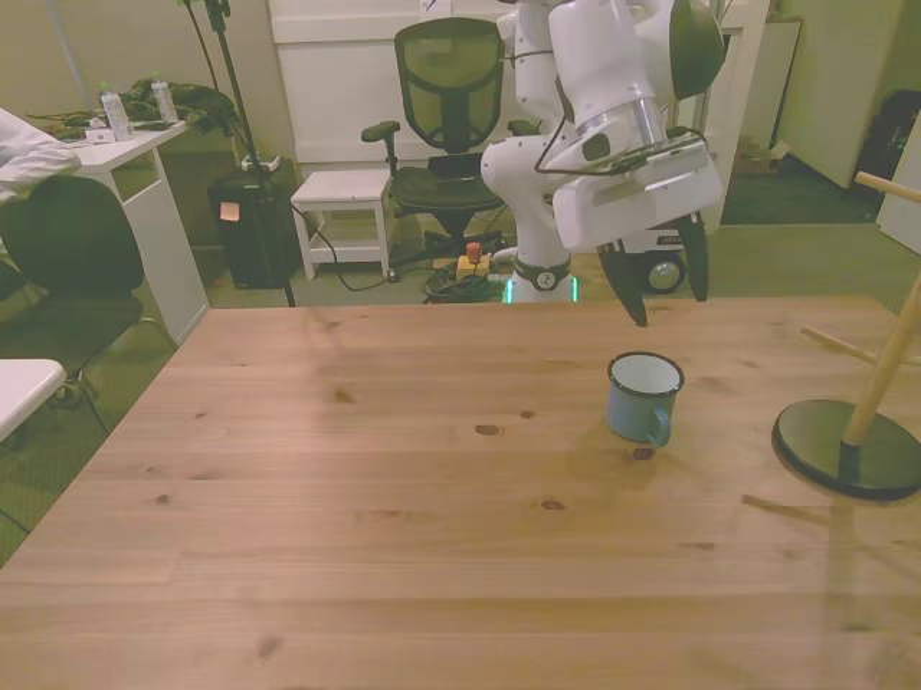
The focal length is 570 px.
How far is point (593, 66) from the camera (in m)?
0.57
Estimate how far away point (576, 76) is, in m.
0.58
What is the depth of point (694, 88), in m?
0.64
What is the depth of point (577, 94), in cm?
59.4
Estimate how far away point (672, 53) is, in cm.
61.8
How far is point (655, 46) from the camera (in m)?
0.62
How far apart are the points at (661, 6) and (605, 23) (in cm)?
15.7
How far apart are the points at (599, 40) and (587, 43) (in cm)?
1.1
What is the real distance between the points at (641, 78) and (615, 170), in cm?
9.6
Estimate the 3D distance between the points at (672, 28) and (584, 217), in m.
0.24
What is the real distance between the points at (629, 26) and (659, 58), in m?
0.07
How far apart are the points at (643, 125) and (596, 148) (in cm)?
5.5
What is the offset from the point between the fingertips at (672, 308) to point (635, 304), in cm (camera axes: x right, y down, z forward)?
-5.0, -0.3, -2.6
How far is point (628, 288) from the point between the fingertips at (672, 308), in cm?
6.9
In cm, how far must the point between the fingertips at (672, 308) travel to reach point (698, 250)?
7.0
